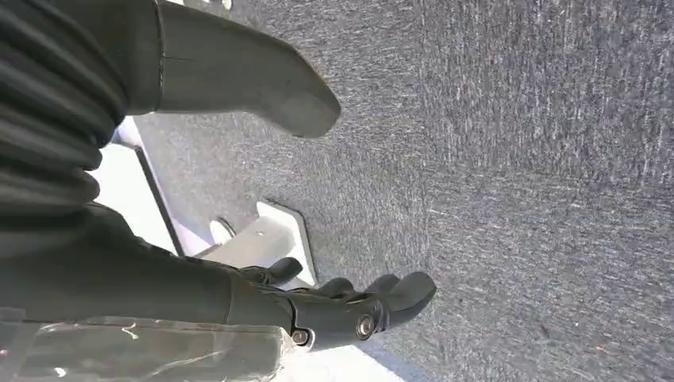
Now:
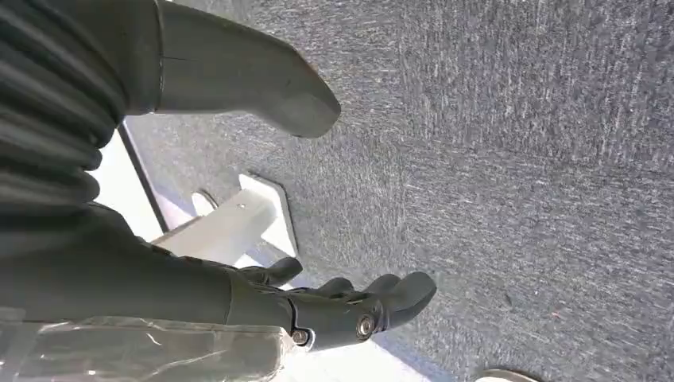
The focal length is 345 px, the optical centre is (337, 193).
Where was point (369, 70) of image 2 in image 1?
[388, 95]
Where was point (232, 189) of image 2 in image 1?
[250, 216]
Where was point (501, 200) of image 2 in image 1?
[532, 224]
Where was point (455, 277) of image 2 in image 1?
[484, 306]
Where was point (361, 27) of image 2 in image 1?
[379, 53]
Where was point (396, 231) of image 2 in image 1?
[419, 258]
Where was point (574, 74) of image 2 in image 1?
[608, 92]
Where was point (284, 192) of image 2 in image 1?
[303, 219]
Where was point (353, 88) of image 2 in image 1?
[372, 114]
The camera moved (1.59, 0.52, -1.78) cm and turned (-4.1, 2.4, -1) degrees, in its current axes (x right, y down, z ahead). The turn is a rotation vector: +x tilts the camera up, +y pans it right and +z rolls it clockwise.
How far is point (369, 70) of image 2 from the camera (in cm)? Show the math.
Same point in image 1: (388, 95)
Lens distortion: small
Without the rotation = (388, 95) rotated by (4.1, -2.4, 1) degrees = (376, 69)
Parallax in x = 376 - 369 = 7 px, too small to triangulate
Estimated depth ≈ 78.1 cm
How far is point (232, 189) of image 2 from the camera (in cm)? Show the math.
Same point in image 1: (250, 216)
Lens distortion: small
Without the rotation = (250, 216) rotated by (4.1, -2.4, 1) degrees = (234, 190)
Parallax in x = 234 - 232 = 2 px, too small to triangulate
Estimated depth ≈ 165.0 cm
